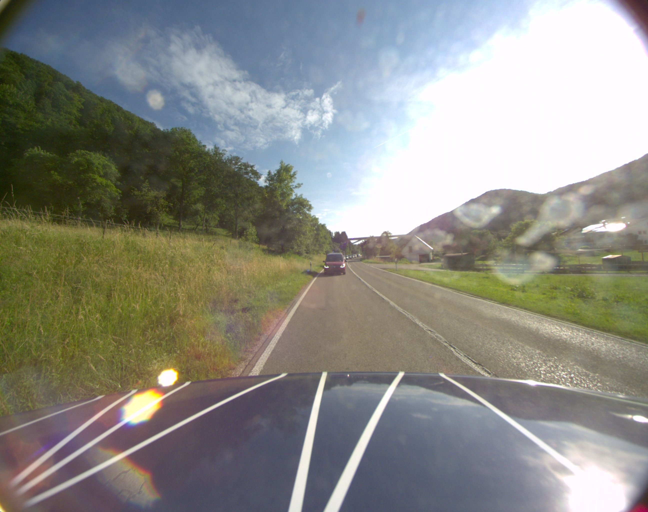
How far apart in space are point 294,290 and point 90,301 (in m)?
6.52

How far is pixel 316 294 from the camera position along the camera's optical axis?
9.97 meters

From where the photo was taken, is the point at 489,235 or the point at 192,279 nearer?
the point at 192,279

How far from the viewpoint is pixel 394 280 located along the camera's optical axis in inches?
550

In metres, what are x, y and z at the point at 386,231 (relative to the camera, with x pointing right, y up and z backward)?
(16.21, 7.01, -60.08)

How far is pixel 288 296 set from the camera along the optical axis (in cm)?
911

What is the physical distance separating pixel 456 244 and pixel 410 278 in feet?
194

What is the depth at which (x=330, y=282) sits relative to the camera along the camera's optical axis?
14.1 metres

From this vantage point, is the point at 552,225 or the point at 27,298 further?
the point at 552,225

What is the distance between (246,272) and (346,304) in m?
5.72

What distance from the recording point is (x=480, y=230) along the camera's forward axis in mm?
79773

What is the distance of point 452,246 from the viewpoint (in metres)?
66.1

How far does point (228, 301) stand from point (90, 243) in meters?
5.68

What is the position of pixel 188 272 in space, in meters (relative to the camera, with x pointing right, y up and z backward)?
(-5.35, -0.55, -8.87)

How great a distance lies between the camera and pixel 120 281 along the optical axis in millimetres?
6220

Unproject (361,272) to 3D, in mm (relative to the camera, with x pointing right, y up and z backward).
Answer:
(3263, -1272, -20407)

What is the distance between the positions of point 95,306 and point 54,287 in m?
1.21

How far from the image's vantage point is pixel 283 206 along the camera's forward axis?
28226 millimetres

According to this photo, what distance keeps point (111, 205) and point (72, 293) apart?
29.8 meters

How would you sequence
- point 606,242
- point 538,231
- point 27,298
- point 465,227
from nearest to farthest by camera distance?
point 27,298
point 538,231
point 465,227
point 606,242

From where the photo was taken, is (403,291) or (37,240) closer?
(37,240)

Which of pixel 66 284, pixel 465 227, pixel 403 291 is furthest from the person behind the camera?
pixel 465 227

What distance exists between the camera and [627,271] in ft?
84.2
